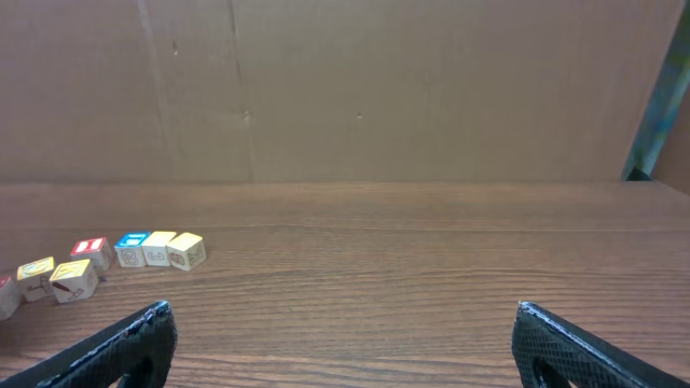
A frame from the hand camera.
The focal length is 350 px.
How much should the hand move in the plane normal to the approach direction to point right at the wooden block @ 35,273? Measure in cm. Left: 31.9 cm, down: 15.4 cm
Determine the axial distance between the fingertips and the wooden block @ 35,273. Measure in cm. 21.7 cm
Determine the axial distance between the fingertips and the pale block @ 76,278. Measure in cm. 21.4 cm
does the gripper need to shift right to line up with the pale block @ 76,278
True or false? False
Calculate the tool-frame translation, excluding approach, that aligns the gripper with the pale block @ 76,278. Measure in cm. Left: 27.5 cm, down: 15.7 cm
